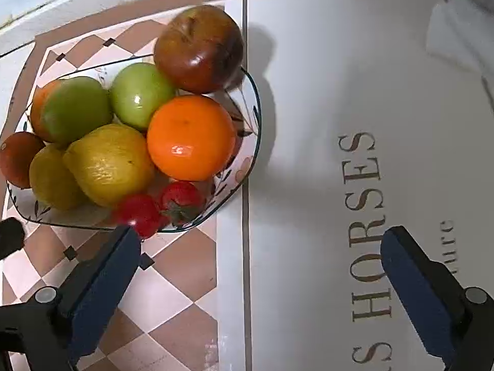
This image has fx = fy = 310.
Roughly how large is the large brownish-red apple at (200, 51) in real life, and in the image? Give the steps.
Physical size ≈ 5.8 cm
Endpoints: (171, 81), (232, 20)
Size in pixels = sqrt((232 - 171)^2 + (81 - 20)^2) = 86 px
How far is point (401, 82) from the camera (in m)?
0.24
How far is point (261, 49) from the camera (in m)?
0.28
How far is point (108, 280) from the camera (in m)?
0.08
